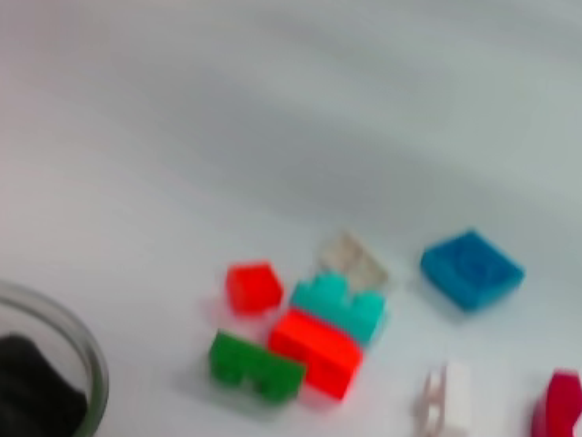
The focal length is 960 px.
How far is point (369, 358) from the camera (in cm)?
34.3
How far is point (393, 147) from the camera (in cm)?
46.2
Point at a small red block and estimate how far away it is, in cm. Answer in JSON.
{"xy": [253, 286], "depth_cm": 33.7}
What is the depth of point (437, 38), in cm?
57.8
